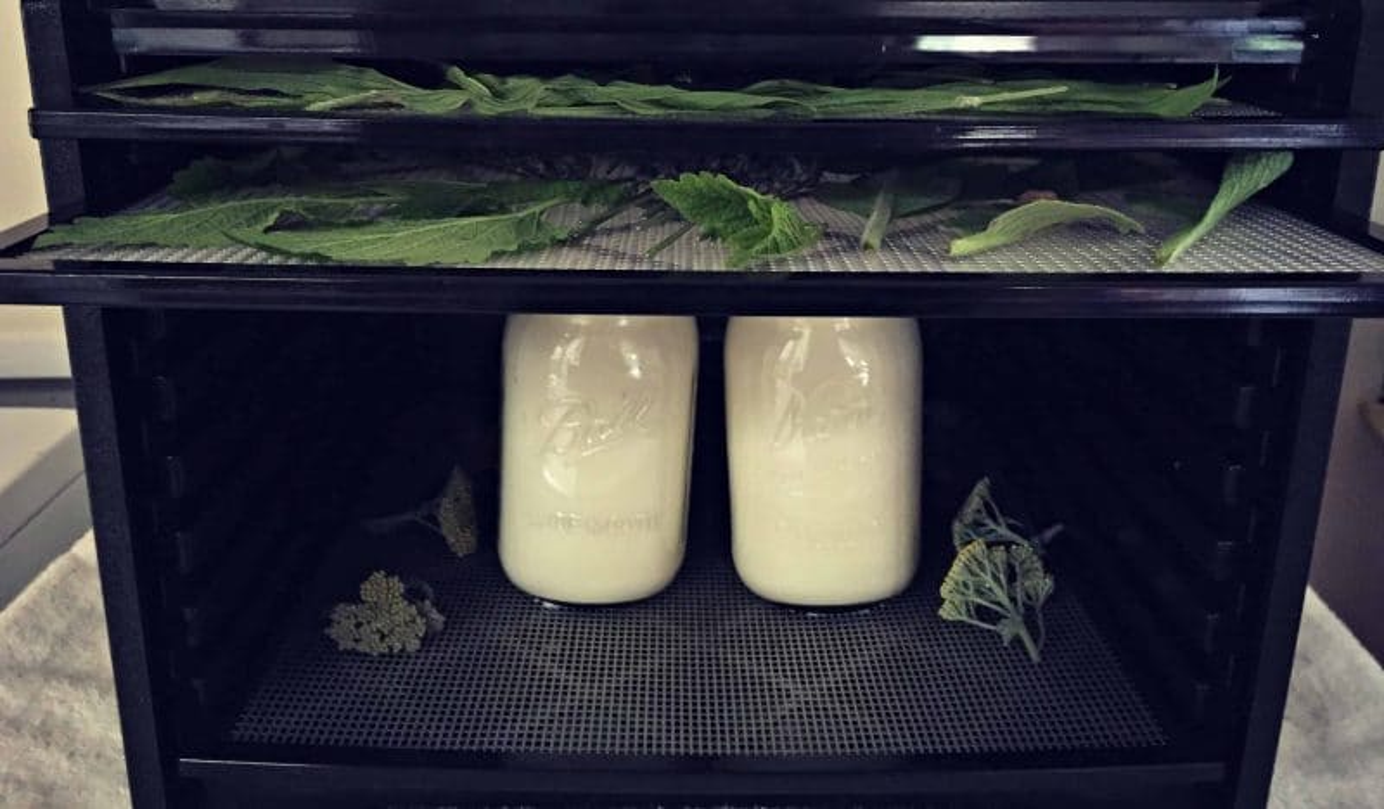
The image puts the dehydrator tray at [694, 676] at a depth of 36.0 inches.
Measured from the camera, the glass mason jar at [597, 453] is 36.7 inches away.
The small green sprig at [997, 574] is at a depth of 37.3 inches.
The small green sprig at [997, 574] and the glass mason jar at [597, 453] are 7.7 inches apart.
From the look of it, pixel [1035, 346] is 41.9 inches from the camera.
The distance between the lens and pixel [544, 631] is 37.5 inches.
